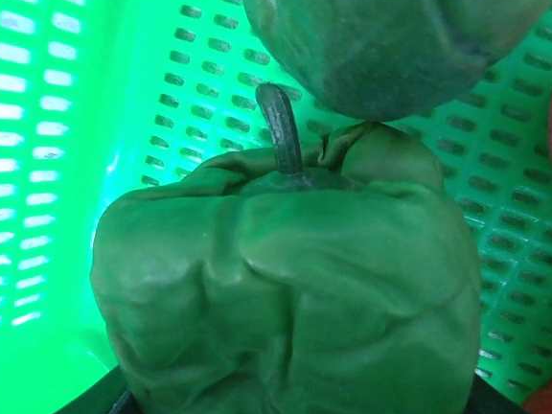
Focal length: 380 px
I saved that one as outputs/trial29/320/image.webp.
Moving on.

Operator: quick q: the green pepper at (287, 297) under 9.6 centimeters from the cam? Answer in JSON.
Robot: {"result": true}
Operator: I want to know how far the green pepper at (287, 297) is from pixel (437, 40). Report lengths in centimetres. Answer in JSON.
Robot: {"result_cm": 5.1}
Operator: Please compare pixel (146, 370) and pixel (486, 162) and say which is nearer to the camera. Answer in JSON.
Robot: {"result": "pixel (146, 370)"}
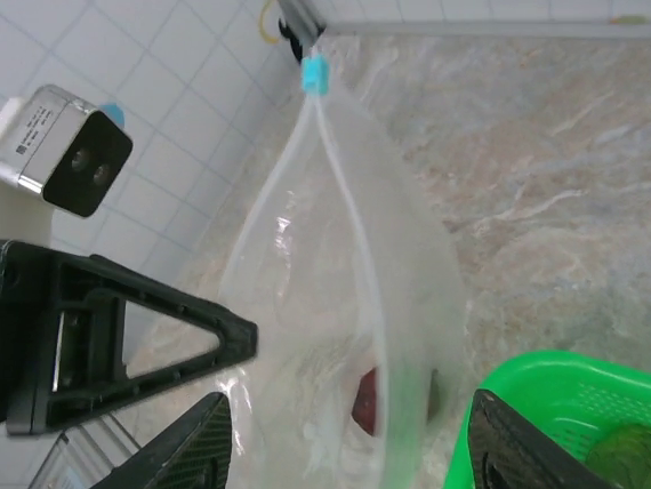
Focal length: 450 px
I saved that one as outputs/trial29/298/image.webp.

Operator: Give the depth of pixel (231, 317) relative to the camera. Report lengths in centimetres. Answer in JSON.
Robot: {"result_cm": 18.3}
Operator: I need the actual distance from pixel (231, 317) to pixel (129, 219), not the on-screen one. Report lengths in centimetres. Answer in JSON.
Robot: {"result_cm": 57.2}
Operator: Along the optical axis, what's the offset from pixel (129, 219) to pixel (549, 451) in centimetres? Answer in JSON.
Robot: {"result_cm": -62.4}
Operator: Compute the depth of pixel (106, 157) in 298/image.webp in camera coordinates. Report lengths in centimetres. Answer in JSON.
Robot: {"result_cm": 19.1}
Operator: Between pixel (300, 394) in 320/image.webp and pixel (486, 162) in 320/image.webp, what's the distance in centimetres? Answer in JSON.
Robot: {"result_cm": 8.9}
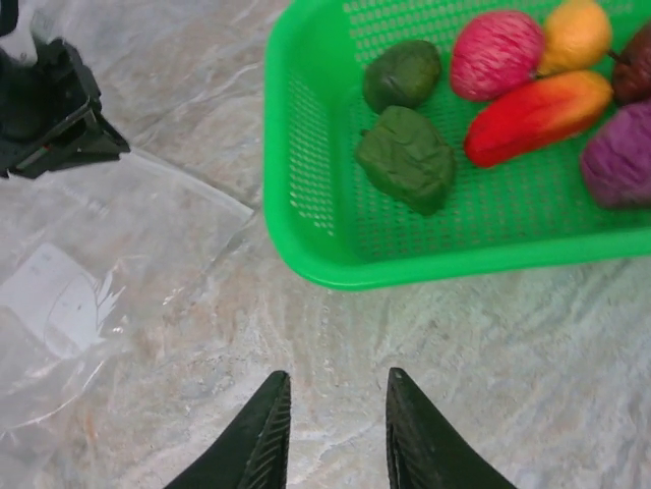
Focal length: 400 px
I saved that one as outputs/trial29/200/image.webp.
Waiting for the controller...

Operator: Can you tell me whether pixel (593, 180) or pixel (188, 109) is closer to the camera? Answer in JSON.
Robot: {"result": "pixel (593, 180)"}
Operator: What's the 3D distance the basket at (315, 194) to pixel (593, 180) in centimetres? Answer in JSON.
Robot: {"result_cm": 20.6}
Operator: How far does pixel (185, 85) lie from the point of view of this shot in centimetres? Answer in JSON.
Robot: {"result_cm": 47.4}
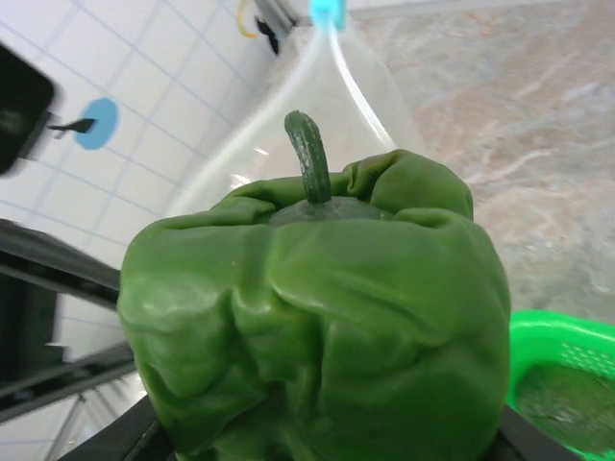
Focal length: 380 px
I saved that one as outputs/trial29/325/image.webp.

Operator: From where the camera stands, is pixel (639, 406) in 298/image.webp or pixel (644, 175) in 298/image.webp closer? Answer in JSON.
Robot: {"result": "pixel (639, 406) in 298/image.webp"}
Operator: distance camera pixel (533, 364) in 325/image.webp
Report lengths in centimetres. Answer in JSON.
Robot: {"result_cm": 29.3}
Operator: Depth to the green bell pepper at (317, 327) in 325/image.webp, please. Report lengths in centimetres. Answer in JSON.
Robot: {"result_cm": 5.9}
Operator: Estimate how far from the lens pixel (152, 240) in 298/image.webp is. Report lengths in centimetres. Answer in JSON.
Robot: {"result_cm": 72.5}
